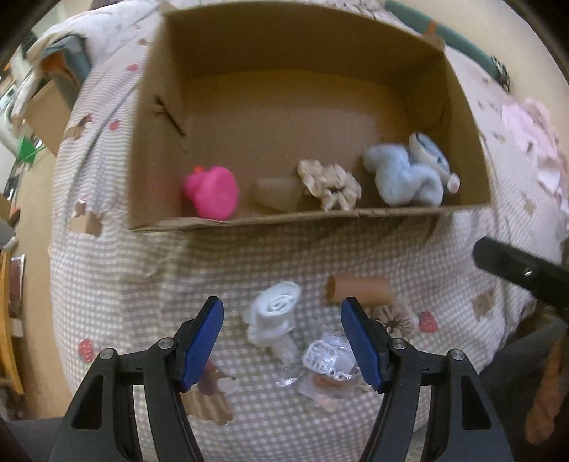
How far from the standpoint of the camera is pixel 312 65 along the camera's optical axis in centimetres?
18.9

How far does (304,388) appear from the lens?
13.6cm

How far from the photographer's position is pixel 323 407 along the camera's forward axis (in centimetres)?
13.0

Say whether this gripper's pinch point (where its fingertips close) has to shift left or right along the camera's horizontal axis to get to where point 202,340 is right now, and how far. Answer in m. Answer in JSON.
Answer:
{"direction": "left", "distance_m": 0.034}

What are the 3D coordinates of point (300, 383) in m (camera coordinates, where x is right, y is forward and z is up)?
(0.014, 0.139, -0.106)

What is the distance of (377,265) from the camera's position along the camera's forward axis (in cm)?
17.5

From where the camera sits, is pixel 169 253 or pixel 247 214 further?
pixel 247 214

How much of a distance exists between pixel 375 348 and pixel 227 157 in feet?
0.632

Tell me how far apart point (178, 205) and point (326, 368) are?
171 mm

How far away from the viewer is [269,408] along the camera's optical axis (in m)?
0.128

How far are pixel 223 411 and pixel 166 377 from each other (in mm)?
101

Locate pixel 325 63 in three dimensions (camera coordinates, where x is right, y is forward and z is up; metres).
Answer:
(0.049, 0.183, 0.202)

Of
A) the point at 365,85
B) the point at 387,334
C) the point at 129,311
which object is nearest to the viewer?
the point at 387,334

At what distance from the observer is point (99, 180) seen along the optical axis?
0.184m

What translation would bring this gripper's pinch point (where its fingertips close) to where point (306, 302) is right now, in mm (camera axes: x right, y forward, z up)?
(19, 33, -12)

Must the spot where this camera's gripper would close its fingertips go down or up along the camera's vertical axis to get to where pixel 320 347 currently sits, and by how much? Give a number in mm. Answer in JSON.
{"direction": "down", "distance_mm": 41}

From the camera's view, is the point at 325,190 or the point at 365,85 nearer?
the point at 325,190

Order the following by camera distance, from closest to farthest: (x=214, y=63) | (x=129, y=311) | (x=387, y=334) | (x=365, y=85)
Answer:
(x=387, y=334) < (x=129, y=311) < (x=214, y=63) < (x=365, y=85)

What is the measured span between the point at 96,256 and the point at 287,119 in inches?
9.23

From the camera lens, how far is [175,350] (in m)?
0.069

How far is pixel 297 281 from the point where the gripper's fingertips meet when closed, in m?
0.038

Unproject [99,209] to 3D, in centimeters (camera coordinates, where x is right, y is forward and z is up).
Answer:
(-19.4, 17.2, 3.5)

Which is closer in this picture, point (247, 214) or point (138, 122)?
point (138, 122)

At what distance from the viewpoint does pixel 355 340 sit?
90mm

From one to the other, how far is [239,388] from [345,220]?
0.161 metres

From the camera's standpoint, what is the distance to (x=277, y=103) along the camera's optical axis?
198 millimetres

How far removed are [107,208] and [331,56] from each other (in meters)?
0.292
